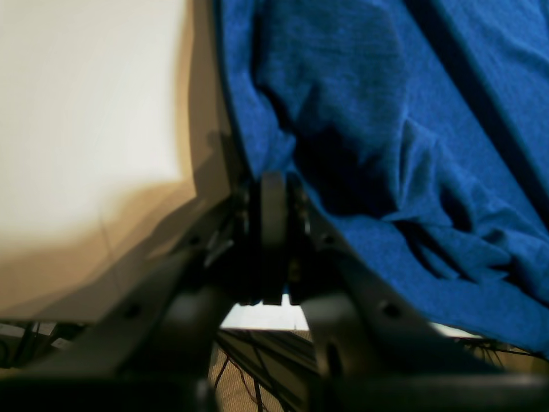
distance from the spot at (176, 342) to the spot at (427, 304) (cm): 15
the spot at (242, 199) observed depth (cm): 10
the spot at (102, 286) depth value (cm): 11
